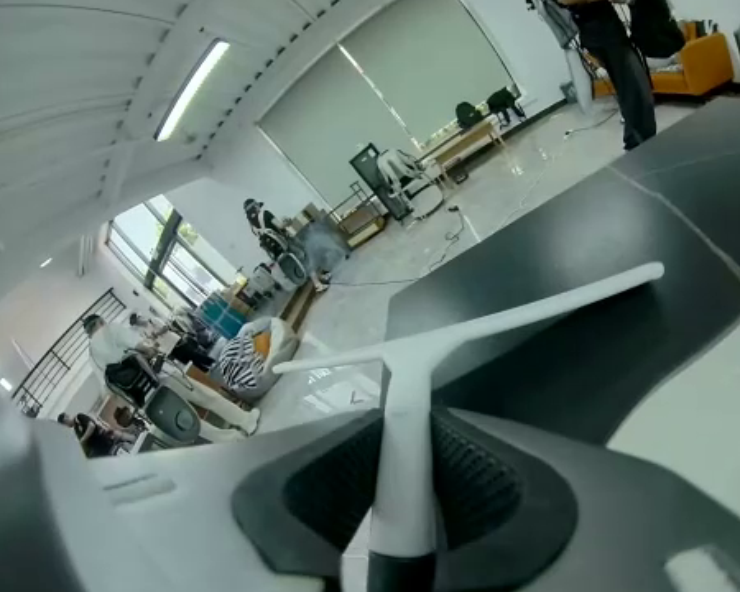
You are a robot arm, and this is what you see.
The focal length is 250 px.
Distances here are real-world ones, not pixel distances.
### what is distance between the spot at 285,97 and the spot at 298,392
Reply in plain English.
411 centimetres

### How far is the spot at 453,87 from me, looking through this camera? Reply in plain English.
It's about 283 centimetres away.

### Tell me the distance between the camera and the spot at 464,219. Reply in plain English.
Around 208 centimetres.

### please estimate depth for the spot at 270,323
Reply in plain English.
The camera is 290 centimetres from the spot at 270,323.

